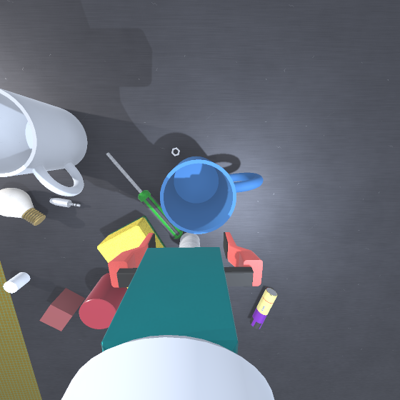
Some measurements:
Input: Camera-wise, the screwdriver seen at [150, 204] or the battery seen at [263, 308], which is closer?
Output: The screwdriver sits closer.
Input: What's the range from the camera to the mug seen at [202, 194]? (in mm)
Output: 260 mm from the camera.
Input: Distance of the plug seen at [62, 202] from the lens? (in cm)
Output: Somewhere near 25.0 cm.
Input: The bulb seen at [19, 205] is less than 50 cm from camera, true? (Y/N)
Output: Y
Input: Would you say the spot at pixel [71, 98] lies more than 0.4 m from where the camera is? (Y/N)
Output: N
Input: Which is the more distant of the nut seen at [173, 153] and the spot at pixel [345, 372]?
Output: The spot at pixel [345, 372] sits farther back.
